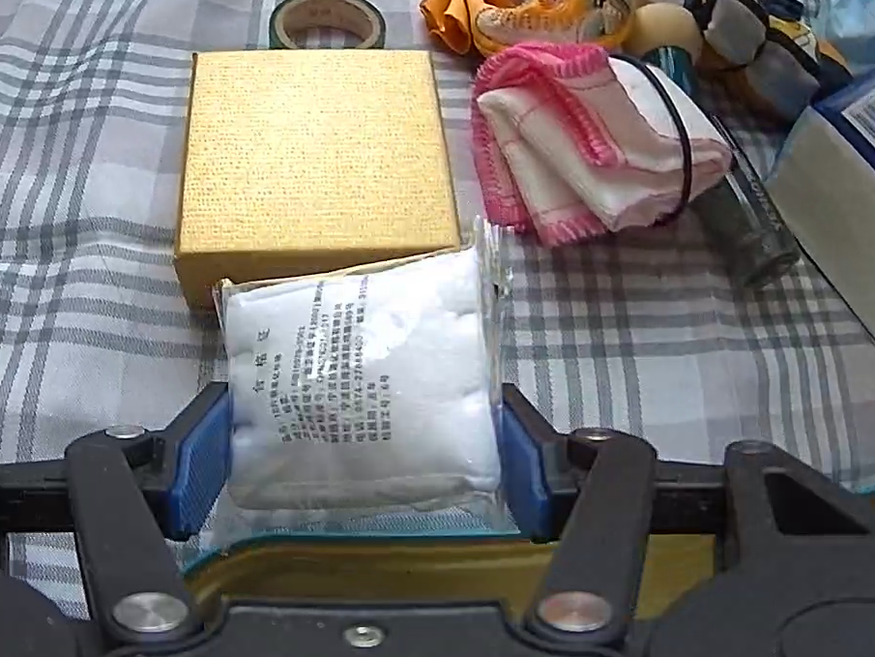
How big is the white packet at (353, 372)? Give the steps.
True size ≈ 5.4 cm
Edges: (229, 378), (497, 366)
Size in pixels = √((497 − 229)² + (378 − 366)²) = 268 px
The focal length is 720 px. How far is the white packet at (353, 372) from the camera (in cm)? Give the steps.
Distance from the camera = focal length × true size ÷ size in pixels = 720 × 5.4 ÷ 268 = 14.5 cm
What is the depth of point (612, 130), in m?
0.231
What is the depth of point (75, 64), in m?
0.296
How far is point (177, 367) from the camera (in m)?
0.226
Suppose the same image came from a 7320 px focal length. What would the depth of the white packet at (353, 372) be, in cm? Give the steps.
Distance from the camera = focal length × true size ÷ size in pixels = 7320 × 5.4 ÷ 268 = 147.5 cm
